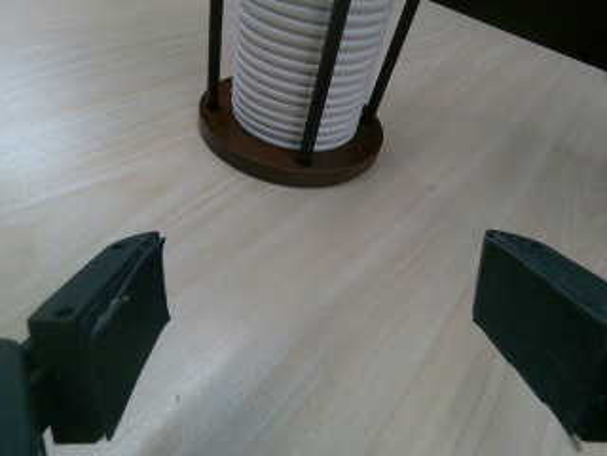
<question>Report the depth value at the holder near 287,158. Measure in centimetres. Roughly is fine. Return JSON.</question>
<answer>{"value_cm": 21}</answer>
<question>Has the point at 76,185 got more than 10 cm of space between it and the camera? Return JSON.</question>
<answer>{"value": true}</answer>
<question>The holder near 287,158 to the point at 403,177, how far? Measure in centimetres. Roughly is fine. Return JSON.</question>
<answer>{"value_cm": 7}</answer>
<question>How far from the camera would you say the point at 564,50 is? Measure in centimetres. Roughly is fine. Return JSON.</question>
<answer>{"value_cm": 51}</answer>
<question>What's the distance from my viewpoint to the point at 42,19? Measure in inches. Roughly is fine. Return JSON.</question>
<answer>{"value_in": 11}</answer>
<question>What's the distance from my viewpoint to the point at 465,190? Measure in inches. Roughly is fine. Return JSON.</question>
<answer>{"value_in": 10}</answer>
